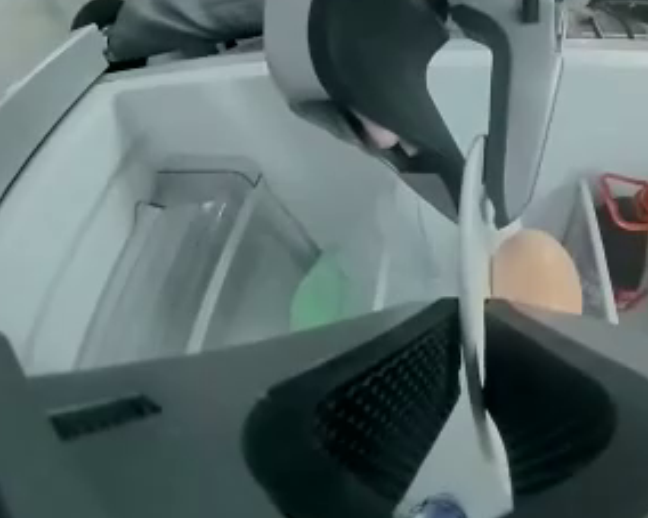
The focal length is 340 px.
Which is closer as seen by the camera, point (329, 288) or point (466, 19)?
point (466, 19)

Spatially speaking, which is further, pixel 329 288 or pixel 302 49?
pixel 329 288

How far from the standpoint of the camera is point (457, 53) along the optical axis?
216 mm

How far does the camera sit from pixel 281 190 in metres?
0.441

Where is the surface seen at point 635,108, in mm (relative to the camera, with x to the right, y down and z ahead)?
(251, -113, 186)

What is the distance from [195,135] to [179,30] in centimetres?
43.2

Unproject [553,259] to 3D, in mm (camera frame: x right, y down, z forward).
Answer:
(95, 5, 128)

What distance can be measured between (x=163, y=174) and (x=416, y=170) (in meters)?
0.394

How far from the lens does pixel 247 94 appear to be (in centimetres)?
31.1

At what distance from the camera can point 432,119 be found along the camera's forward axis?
0.119m

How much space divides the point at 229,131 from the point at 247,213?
9.0cm

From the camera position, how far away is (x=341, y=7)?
0.076 m

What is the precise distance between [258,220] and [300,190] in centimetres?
6.0

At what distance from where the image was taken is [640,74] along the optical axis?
15.9 cm

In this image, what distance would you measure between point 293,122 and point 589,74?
0.886 ft

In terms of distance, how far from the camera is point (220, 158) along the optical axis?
1.330 ft

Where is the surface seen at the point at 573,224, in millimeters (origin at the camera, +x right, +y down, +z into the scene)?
(284, -24, 335)

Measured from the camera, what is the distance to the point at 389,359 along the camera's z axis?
8.7cm

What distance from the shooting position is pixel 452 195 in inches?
5.14

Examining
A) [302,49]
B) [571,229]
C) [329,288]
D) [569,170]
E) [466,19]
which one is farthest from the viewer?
[329,288]

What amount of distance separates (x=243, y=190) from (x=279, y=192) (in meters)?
0.060

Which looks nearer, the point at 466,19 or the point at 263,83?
the point at 466,19

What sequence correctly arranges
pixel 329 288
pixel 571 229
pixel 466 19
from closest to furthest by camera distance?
pixel 466 19, pixel 571 229, pixel 329 288
